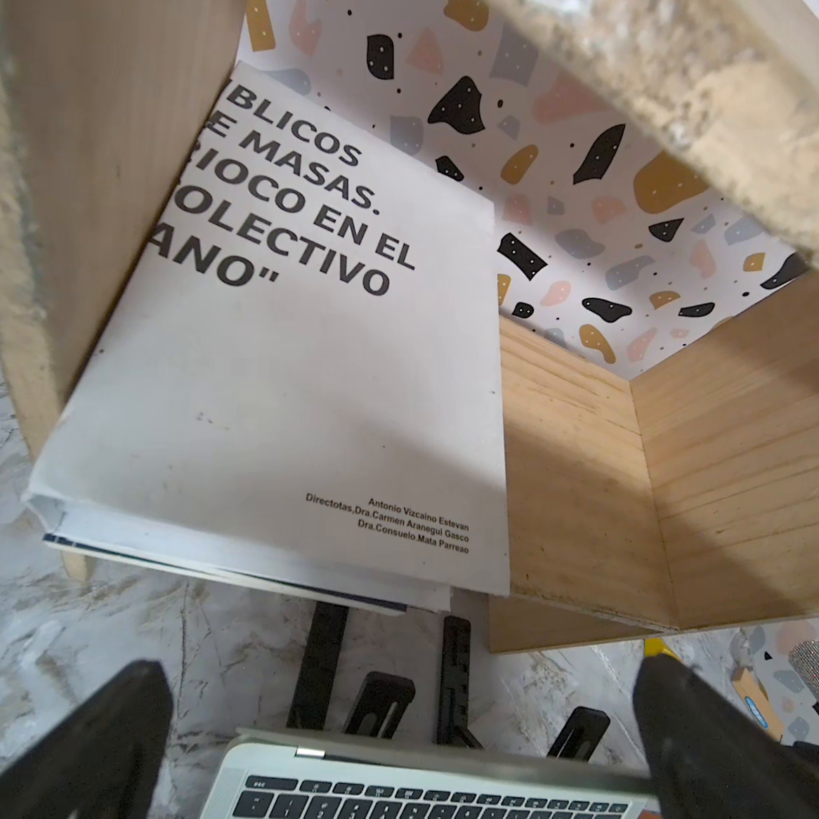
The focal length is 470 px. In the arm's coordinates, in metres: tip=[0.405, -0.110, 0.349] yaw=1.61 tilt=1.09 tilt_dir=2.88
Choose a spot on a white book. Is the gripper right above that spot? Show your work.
White book: at (276, 442)
Spot straight below the gripper: (320, 696)
Gap right in the image: about -0.022 m
Gap up in the image: about 0.068 m
Image right, in the arm's axes = (cos(yaw), sin(yaw)) = (cos(1.61), sin(1.61)) = (-0.039, 0.999)
Image up, in the arm's axes = (-sin(yaw), cos(yaw)) = (-0.999, -0.039)
Move = gap right * image right + gap up * image up = -0.022 * (-0.039, 0.999) + 0.068 * (-0.999, -0.039) = (-0.067, -0.025) m
Goal = tip + move = (0.405, -0.110) + (-0.067, -0.025) = (0.338, -0.135) m
Distance to move = sqrt((-0.067)^2 + (-0.025)^2) = 0.072 m
Lined up (within 0.02 m)? 0.072 >= 0.02, so no
